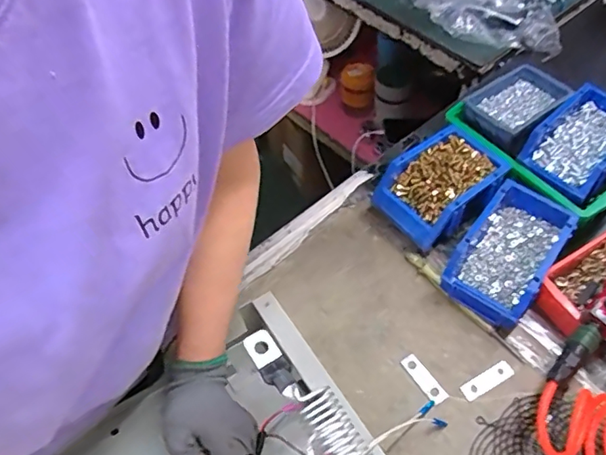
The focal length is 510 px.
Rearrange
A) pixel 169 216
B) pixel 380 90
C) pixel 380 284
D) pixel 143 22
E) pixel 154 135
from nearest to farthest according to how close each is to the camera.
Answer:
1. pixel 143 22
2. pixel 154 135
3. pixel 169 216
4. pixel 380 284
5. pixel 380 90

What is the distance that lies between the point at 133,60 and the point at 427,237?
42.8cm

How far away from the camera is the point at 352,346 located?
576 mm

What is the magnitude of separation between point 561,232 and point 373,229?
23.8cm

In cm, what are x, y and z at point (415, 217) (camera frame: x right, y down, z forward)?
(14.1, -1.2, 62.4)

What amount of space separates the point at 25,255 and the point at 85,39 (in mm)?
99

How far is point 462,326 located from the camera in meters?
0.583

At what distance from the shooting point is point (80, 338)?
30.4 cm

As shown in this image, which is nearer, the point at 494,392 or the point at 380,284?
the point at 494,392

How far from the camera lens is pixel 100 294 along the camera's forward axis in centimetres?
30.1

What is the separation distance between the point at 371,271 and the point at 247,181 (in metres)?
0.237

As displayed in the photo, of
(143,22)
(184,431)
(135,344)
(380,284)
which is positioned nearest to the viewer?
(143,22)

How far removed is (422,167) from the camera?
25.55 inches

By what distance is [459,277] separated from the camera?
58.5 cm

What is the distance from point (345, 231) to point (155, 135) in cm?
41.1

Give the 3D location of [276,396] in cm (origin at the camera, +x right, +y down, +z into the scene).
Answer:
(-2.5, 17.5, 53.4)

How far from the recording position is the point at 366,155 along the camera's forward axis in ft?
4.148

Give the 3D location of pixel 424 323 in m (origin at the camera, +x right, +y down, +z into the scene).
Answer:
(0.145, 0.114, 0.588)

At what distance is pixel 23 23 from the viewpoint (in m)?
0.214

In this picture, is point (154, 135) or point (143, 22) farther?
point (154, 135)

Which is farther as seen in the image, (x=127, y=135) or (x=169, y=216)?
(x=169, y=216)

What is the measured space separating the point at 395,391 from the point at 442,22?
2.210 ft

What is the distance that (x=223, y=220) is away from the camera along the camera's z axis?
0.474m
